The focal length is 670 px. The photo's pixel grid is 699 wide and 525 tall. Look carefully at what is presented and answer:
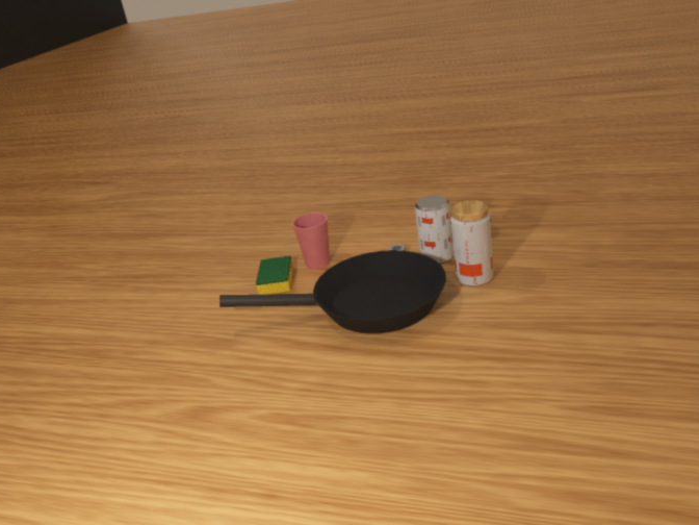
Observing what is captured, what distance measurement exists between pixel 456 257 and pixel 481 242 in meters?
0.060

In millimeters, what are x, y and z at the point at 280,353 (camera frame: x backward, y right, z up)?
(-1125, -117, -154)

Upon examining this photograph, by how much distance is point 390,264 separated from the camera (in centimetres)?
129.2

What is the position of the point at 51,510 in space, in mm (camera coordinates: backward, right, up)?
(-885, -400, -333)

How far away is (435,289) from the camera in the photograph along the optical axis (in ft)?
3.951

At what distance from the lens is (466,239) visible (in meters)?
1.169

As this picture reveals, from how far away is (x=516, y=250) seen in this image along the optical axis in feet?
4.303

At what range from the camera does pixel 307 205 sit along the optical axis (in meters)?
1.670

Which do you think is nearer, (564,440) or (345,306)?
(564,440)

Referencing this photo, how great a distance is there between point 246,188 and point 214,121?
2.608 ft

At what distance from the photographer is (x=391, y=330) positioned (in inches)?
44.39

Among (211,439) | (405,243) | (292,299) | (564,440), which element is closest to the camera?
(564,440)

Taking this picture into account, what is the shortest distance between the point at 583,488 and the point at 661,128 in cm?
126.8

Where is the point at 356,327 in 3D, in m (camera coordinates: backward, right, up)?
(-1.128, 0.011, -0.110)

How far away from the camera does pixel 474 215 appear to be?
114.8cm

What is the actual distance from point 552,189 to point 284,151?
881 millimetres

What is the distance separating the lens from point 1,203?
2.060 metres

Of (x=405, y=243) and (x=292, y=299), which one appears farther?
(x=405, y=243)

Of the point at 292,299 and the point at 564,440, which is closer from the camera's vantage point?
the point at 564,440

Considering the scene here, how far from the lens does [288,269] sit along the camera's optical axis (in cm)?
132.5

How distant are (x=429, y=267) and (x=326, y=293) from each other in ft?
0.648

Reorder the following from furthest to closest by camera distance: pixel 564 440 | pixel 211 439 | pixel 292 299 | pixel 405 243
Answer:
pixel 405 243 > pixel 292 299 > pixel 211 439 > pixel 564 440

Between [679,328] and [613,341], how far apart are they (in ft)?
0.339
